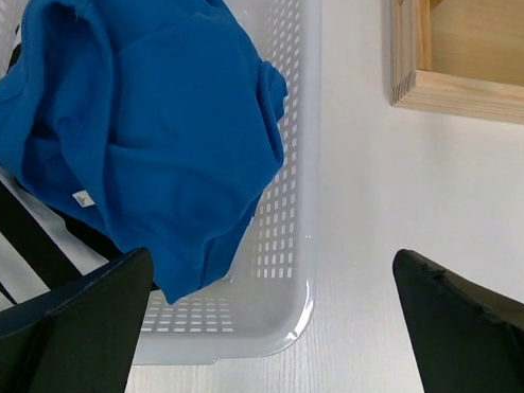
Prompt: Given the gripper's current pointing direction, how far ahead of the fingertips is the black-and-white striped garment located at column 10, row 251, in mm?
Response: 59 mm.

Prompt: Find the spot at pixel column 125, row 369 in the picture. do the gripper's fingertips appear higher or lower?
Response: Higher.

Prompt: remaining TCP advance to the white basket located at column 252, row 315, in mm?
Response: 49 mm.

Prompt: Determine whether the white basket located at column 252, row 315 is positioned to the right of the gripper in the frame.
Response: No.

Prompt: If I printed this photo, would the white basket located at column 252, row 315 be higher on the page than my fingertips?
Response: No.

